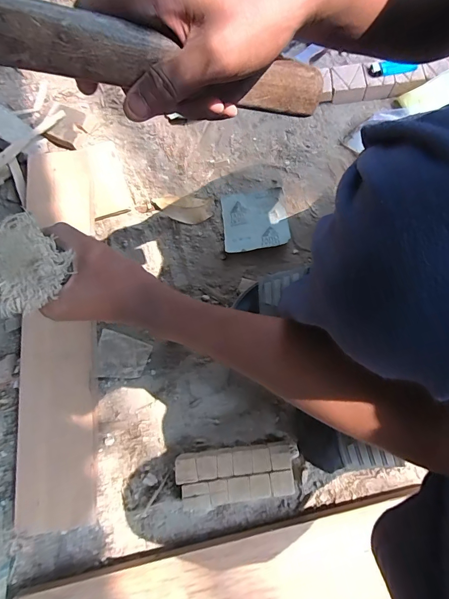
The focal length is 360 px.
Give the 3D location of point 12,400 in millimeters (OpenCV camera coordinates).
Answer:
(-322, 146, 617)

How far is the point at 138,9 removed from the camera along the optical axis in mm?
169

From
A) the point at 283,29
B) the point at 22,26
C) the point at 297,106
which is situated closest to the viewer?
the point at 22,26

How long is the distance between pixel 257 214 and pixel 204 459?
1.280 ft

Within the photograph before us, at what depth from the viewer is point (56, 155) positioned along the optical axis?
633 mm

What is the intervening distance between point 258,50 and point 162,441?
54.3 cm

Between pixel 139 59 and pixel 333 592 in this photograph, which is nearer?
pixel 139 59

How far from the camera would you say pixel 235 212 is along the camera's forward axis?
623 millimetres

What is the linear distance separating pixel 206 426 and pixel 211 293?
0.683 feet

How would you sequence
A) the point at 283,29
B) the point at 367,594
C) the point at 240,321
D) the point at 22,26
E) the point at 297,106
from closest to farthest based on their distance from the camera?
the point at 22,26, the point at 283,29, the point at 297,106, the point at 240,321, the point at 367,594

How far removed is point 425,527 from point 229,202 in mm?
507

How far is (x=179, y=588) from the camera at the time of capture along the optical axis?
1.751ft

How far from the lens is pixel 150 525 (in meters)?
0.578

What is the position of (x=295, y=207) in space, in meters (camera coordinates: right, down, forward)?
(0.130, -0.168, 0.606)

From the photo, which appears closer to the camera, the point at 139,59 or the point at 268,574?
the point at 139,59

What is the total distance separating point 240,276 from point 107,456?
0.338m

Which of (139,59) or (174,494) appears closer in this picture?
(139,59)

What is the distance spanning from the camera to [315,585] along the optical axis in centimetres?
51.6

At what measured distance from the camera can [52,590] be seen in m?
0.550

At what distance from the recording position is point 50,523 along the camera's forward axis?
1.830 ft

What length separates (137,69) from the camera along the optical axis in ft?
0.603

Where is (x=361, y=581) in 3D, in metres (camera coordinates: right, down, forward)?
(0.185, 0.363, 0.511)

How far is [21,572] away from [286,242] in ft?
1.999
